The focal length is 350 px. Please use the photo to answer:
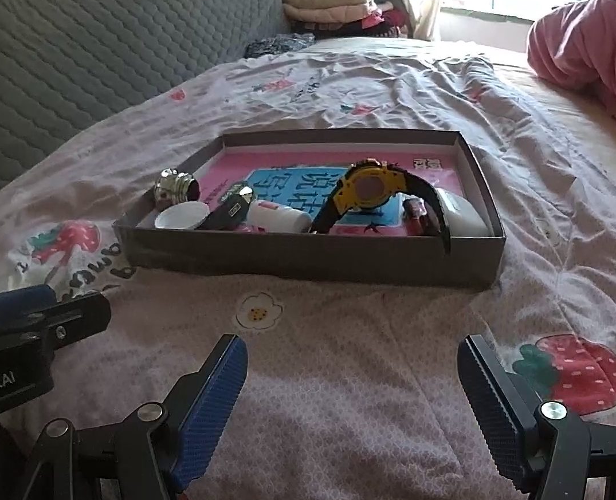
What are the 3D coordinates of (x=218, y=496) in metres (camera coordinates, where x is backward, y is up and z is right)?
(-0.136, -0.116, -0.047)

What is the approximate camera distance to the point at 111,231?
0.329m

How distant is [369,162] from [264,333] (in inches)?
6.02

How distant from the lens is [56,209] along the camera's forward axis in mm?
376

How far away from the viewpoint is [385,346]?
0.647 ft

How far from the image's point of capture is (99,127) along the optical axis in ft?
2.113

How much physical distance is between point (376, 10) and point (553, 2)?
224.6 centimetres

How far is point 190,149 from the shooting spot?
0.482 m

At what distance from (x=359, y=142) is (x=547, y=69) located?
80.7 centimetres

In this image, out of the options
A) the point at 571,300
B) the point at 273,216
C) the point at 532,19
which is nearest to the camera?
the point at 571,300

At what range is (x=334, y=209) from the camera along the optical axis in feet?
0.908

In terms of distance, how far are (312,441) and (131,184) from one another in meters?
0.377

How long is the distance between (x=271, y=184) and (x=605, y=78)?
2.567 feet

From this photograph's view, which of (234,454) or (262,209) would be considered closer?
(234,454)

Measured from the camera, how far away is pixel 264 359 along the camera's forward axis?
20.3cm

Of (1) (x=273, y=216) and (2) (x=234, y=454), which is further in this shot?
(1) (x=273, y=216)

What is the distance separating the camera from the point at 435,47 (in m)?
1.179

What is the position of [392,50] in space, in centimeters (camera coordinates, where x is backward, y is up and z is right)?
(-119.3, 78.1, 30.8)

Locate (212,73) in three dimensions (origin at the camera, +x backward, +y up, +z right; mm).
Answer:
(-895, 497, -284)

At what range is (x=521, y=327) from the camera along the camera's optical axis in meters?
0.180

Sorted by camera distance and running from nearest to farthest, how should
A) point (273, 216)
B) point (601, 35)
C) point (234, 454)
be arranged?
point (234, 454) < point (273, 216) < point (601, 35)

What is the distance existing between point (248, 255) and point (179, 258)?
0.062m
